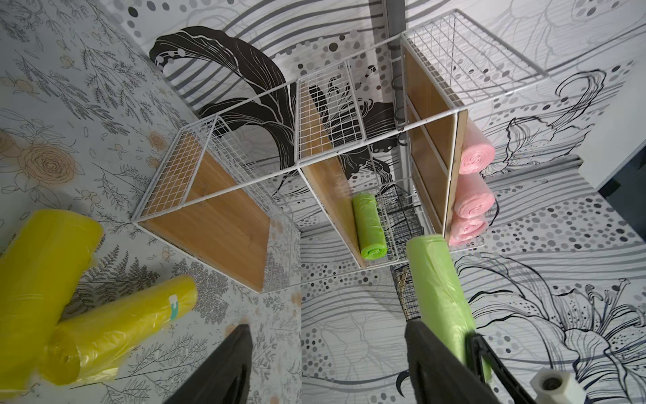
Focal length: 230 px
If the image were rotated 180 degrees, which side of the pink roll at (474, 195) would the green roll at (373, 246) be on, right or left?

Right.

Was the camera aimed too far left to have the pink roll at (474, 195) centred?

Yes.

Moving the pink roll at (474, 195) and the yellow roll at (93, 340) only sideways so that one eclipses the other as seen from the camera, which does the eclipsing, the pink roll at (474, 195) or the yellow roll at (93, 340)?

The yellow roll.

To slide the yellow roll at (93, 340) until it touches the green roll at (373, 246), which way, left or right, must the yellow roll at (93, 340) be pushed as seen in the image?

Right.

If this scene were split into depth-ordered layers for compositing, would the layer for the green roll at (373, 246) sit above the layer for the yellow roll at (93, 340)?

No.

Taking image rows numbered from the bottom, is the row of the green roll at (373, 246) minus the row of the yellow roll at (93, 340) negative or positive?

Positive.

